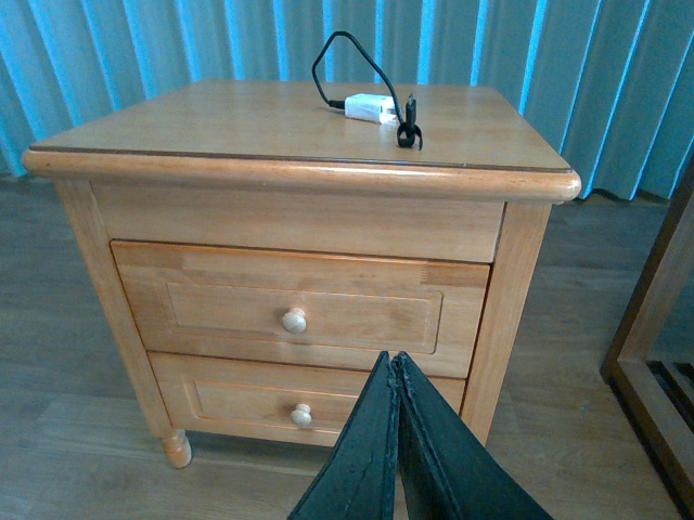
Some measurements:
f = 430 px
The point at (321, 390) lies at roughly 51.1 cm from the camera.
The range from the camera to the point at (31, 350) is 88.3 cm.
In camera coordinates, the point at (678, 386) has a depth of 74.1 cm.
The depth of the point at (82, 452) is 68.3 cm.
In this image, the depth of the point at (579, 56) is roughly 124.0 cm.
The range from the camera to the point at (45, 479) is 64.6 cm.
